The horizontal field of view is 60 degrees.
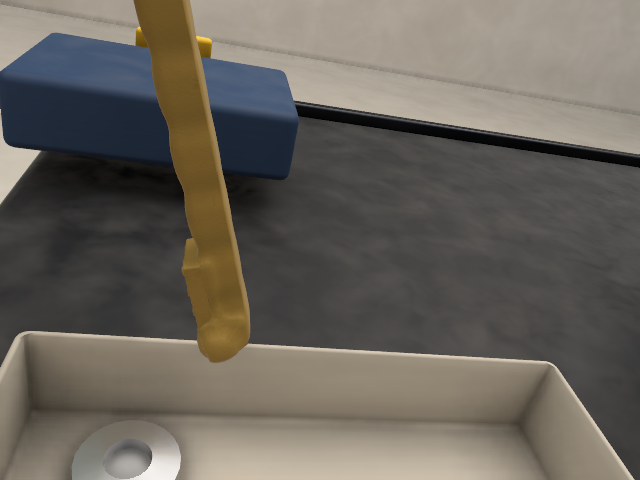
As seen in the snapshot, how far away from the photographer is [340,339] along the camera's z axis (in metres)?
0.35

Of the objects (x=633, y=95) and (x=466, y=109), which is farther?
(x=633, y=95)

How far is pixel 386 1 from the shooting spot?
4.38 m

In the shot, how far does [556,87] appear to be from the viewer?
16.249ft

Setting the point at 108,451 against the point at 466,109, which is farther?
the point at 466,109

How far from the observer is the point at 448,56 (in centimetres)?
467.4

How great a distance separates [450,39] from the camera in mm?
4601

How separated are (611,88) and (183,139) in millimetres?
5737

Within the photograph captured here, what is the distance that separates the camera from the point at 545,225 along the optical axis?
0.57 m

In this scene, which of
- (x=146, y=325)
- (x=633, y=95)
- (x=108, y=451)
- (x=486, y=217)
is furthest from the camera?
(x=633, y=95)

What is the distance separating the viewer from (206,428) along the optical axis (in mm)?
269

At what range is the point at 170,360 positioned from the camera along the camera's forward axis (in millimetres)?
252

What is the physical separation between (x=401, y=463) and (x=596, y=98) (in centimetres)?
558.2

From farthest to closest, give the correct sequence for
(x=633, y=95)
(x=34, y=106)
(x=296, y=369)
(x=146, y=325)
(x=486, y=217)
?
(x=633, y=95), (x=486, y=217), (x=34, y=106), (x=146, y=325), (x=296, y=369)

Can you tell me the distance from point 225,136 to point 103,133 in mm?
91

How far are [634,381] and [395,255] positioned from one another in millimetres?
191

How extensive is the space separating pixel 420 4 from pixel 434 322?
14.898 feet

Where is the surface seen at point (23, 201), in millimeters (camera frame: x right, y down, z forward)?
(-223, -29, 414)

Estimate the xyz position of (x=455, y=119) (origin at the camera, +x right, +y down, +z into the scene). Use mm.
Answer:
(934, -831, 3799)

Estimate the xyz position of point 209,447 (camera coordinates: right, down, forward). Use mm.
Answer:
(-52, 98, 260)

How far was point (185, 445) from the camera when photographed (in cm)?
25.9

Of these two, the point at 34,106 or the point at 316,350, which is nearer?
the point at 316,350

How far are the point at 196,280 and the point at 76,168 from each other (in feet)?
1.16
